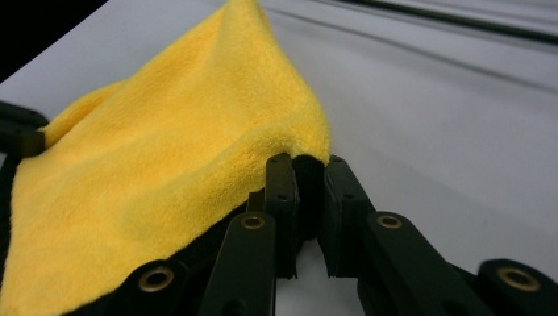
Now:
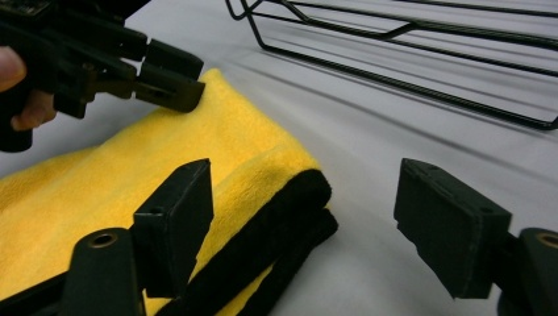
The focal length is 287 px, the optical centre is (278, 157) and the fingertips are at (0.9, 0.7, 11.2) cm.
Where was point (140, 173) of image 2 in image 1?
[159, 122]
